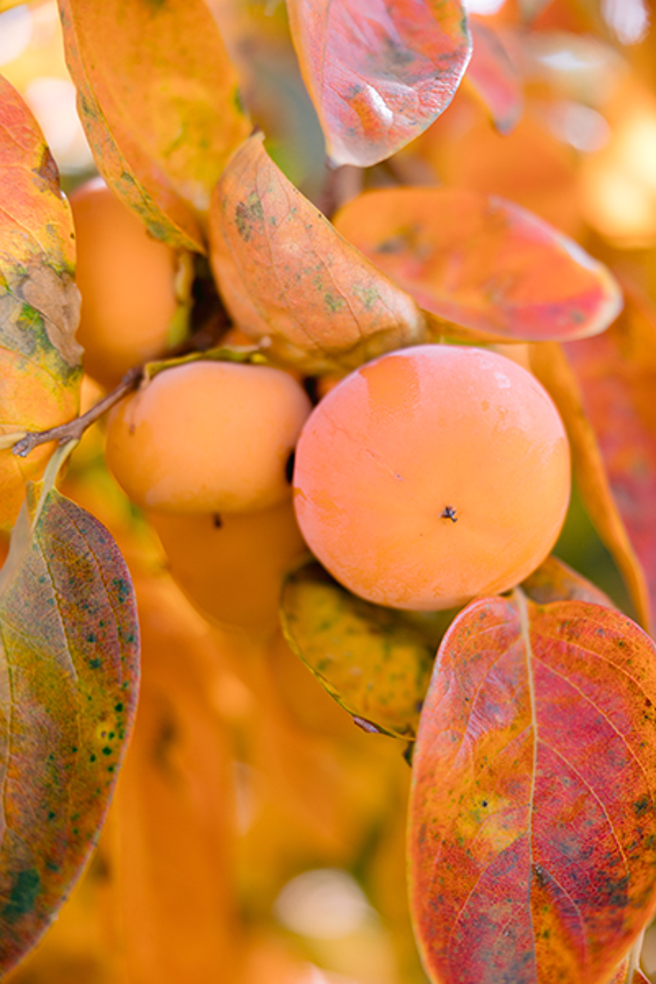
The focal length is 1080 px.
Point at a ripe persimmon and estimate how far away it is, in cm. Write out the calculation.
Pixel: (432, 476)
Edges: (300, 528), (563, 427)
Size in pixels = sqrt((563 - 300)**2 + (528 - 427)**2) = 282 px
Actual size ~ 6.6 cm
Depth = focal length * actual size / size in pixels = 1080 * 6.6 / 282 = 25.3 cm
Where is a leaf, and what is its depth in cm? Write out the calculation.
Pixel: (482, 264)
Edges: (341, 209), (617, 314)
Size in pixels = sqrt((617 - 341)**2 + (314 - 209)**2) = 295 px
Actual size ~ 8.4 cm
Depth = focal length * actual size / size in pixels = 1080 * 8.4 / 295 = 30.8 cm
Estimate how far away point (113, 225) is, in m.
0.278
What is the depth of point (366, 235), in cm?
31.7
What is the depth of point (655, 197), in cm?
43.2
